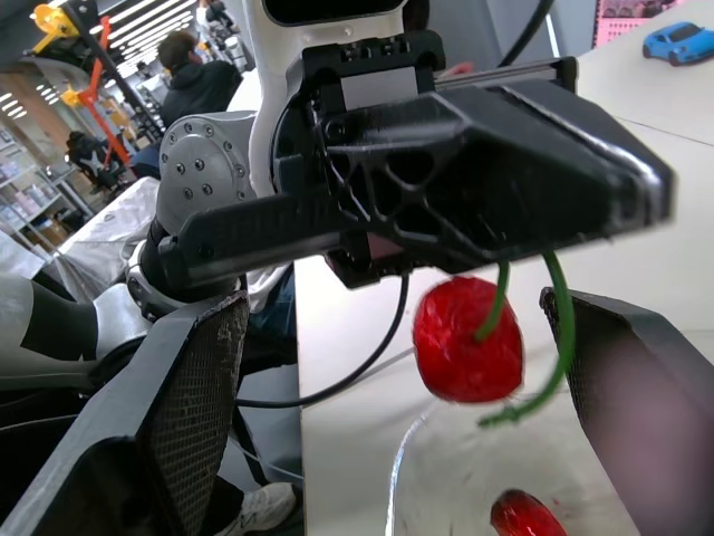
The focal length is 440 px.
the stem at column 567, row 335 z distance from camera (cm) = 8
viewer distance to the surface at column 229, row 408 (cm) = 8
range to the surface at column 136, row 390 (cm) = 6
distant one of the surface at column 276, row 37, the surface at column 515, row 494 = surface at column 515, row 494
